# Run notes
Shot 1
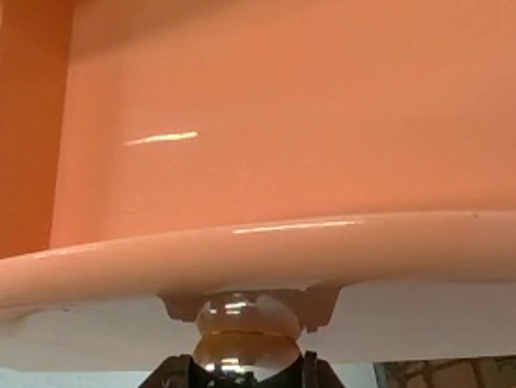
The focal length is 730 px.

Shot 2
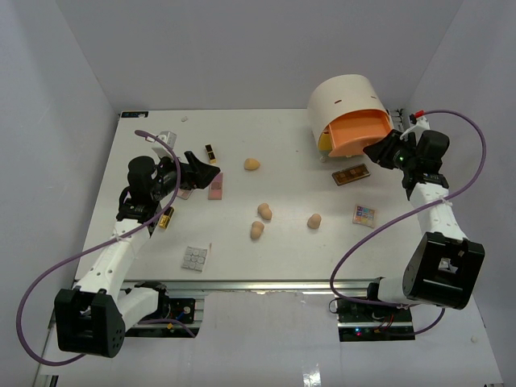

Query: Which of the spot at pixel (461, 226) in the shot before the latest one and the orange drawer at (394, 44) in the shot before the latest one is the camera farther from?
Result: orange drawer at (394, 44) in the shot before the latest one
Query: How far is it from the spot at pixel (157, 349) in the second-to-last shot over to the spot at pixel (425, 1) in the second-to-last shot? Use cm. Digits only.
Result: 10.4
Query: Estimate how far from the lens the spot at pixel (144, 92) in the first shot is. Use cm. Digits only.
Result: 21.9
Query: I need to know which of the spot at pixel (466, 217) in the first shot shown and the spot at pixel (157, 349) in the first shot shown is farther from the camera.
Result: spot at pixel (157, 349) in the first shot shown
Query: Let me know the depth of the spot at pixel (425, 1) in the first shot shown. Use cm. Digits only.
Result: 18.0
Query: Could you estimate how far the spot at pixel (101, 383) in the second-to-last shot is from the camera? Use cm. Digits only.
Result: 42.3
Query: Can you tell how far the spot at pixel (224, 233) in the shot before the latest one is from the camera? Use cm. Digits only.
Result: 10.6
